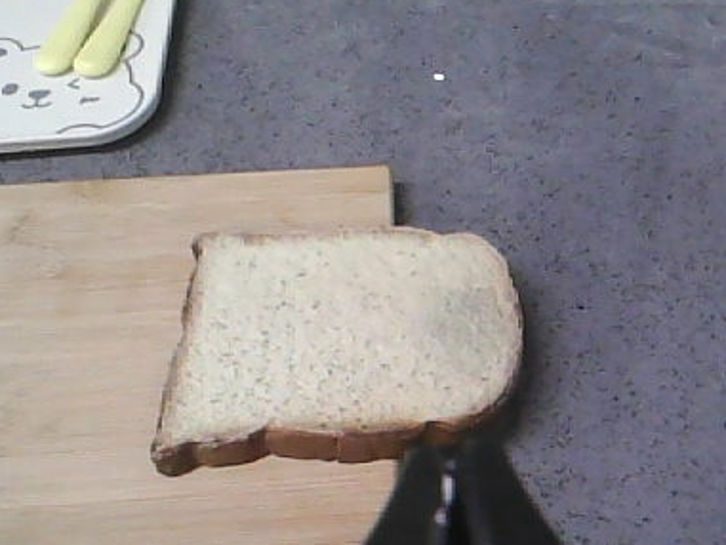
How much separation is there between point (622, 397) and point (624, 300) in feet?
0.17

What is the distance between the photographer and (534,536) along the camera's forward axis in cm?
8.8

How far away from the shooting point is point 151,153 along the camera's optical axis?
505mm

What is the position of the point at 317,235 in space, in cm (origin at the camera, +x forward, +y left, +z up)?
(41.2, 2.0, 1.6)

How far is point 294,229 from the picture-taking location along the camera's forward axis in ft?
1.44

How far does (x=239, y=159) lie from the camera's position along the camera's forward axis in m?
0.50

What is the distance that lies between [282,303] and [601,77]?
243 mm

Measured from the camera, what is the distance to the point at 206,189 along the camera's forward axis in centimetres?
46.0

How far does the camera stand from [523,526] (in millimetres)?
90

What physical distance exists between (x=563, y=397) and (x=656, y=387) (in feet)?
0.13

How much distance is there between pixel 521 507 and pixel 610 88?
0.45m

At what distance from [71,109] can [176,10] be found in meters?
0.11

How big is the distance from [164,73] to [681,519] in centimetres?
37.2

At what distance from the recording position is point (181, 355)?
14.82 inches

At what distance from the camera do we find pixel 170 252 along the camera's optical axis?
43.6 cm

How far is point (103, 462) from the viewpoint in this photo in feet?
1.21

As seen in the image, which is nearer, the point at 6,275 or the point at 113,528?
the point at 113,528

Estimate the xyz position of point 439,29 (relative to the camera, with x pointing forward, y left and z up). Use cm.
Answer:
(56.1, -4.6, 14.6)

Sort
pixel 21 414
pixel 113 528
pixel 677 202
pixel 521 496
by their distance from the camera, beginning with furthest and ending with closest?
pixel 677 202
pixel 21 414
pixel 113 528
pixel 521 496

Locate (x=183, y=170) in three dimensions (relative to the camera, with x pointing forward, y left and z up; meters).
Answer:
(0.494, 0.092, 0.053)

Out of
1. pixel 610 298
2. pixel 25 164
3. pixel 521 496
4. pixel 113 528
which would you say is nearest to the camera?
pixel 521 496

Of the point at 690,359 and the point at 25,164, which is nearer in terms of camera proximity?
the point at 690,359

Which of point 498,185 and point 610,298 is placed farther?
point 498,185
